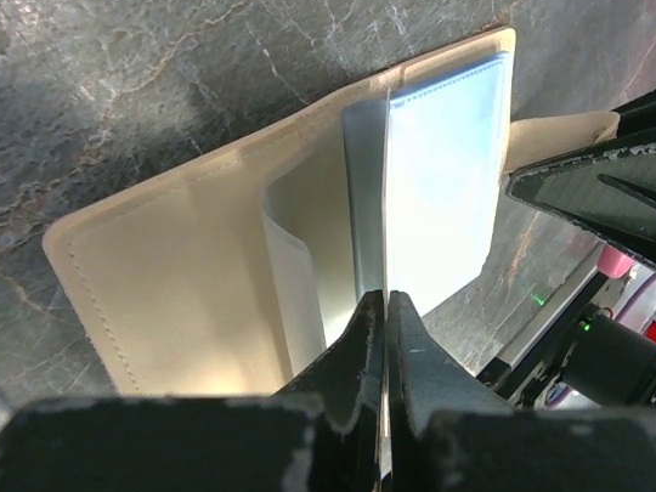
Please determine whether the spot at (383, 10) is closer to the camera than the spot at (61, 297). no
Along the viewing direction, how far away is the spot at (63, 357)? Write numbers in words. five inches
Please identify which of the spot at (360, 16) and the spot at (45, 82) is nearest the camera. the spot at (45, 82)
Quick one: depth of the spot at (441, 277)? Write numbers in words. eight inches
Give me the depth of the spot at (478, 215). Write numbers in words. eight inches
